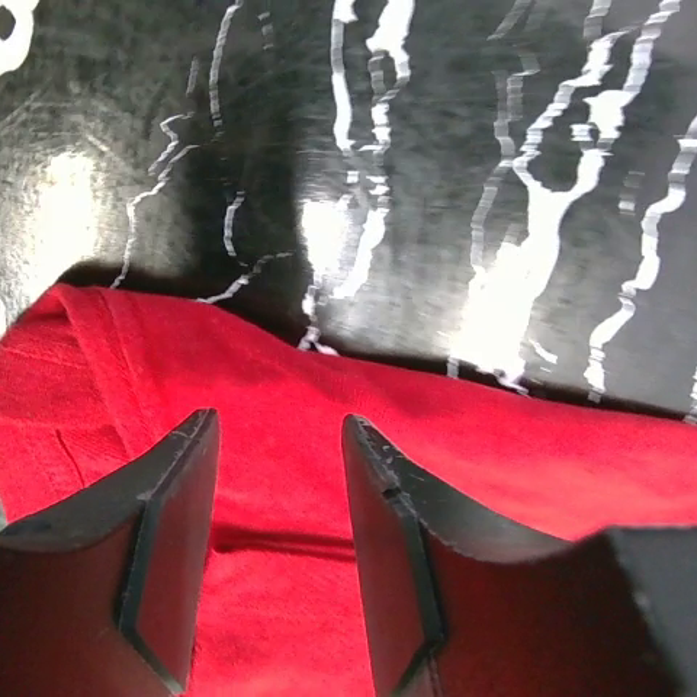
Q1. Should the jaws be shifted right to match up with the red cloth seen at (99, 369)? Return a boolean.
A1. False

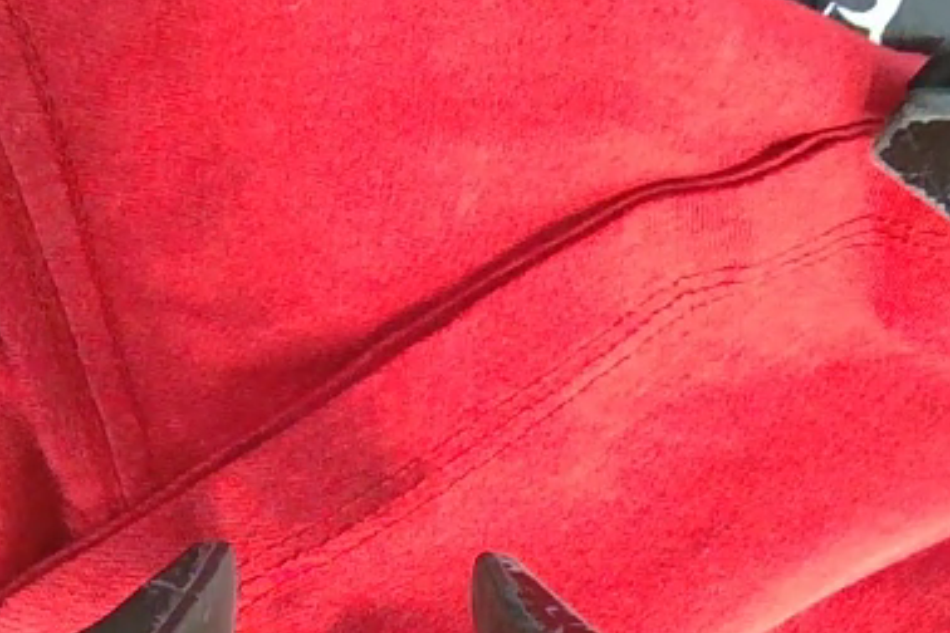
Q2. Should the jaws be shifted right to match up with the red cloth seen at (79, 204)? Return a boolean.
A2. False

